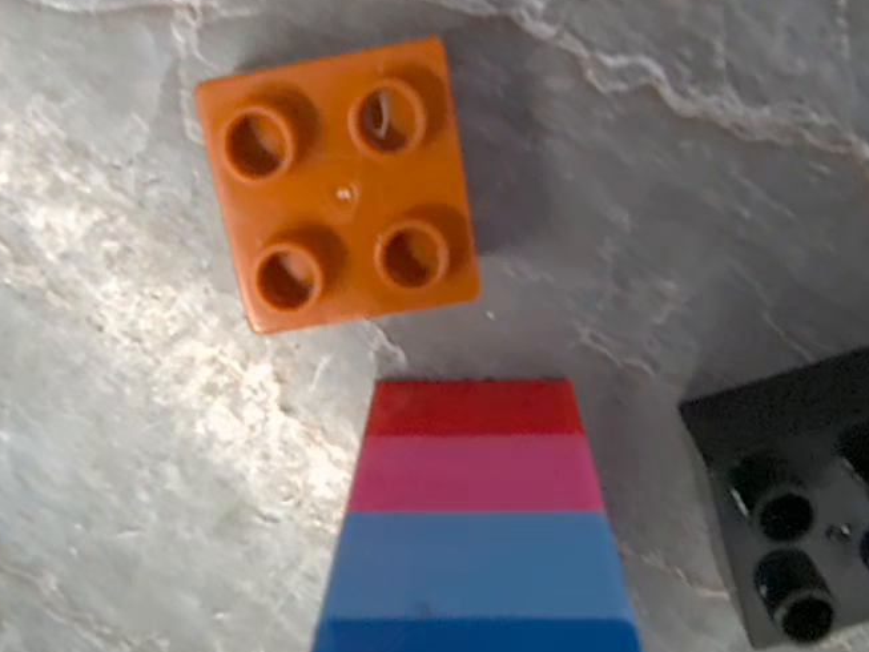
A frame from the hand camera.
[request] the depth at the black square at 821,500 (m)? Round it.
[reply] about 0.13m
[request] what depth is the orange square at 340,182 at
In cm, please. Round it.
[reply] about 11cm
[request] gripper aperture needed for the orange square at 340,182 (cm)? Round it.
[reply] about 3cm
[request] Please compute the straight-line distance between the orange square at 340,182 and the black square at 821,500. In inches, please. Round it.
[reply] about 3in
